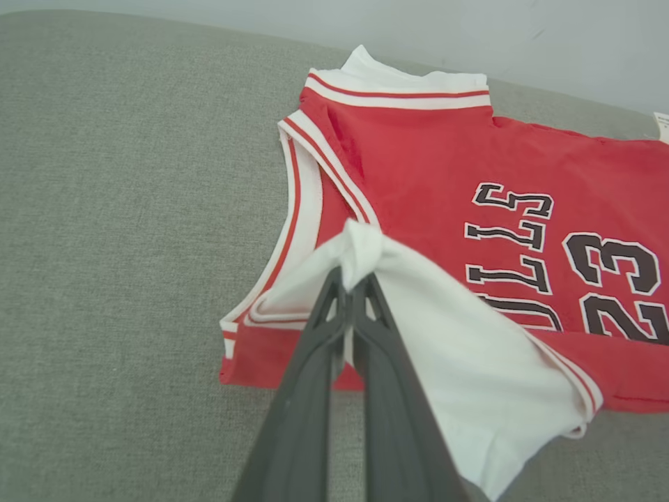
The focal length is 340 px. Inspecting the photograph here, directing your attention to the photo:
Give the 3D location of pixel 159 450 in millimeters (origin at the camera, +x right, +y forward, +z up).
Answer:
(-77, 151, -87)

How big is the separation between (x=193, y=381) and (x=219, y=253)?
0.066 meters

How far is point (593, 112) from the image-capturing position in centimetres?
36.9

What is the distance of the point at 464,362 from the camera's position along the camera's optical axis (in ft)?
0.378

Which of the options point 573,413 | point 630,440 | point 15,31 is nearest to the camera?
point 573,413

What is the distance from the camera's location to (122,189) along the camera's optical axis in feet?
0.662

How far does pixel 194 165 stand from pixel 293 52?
175 millimetres

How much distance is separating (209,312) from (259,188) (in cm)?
8.3

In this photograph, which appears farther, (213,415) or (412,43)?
(412,43)

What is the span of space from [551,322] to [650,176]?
0.704ft

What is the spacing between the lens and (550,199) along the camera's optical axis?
24.8 centimetres

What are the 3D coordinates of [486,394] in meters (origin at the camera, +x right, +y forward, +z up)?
(0.053, 0.119, -0.050)

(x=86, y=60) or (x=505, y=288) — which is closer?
(x=505, y=288)

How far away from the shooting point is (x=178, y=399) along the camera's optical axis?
159mm

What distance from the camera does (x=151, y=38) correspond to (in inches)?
11.39

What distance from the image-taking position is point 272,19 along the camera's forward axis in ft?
1.459

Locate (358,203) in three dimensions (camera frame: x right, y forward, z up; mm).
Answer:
(15, 213, 30)

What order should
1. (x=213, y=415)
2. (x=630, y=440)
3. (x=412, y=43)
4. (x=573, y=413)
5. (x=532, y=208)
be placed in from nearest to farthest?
(x=573, y=413) < (x=213, y=415) < (x=630, y=440) < (x=532, y=208) < (x=412, y=43)

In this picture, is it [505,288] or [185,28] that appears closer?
[505,288]

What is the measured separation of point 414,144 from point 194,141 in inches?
6.00

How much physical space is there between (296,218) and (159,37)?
0.751 ft

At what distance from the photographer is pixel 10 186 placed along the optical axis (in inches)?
7.63

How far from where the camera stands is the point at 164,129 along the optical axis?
23.0 cm
